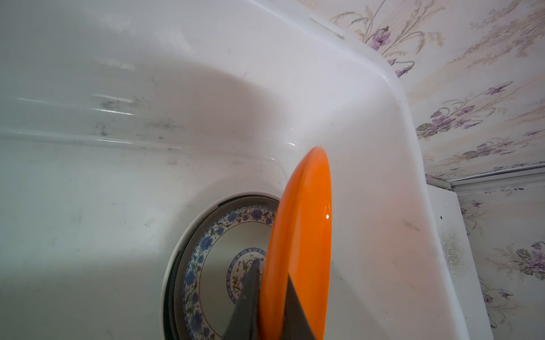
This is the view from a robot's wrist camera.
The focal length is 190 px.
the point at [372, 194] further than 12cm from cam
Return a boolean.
True
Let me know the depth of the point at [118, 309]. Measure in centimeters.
About 15.8cm.
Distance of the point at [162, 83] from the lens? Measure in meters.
About 0.166m.
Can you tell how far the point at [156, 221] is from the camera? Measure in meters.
About 0.184m.
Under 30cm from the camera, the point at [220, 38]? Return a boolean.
True
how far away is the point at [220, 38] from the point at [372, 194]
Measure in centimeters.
About 19.5cm.
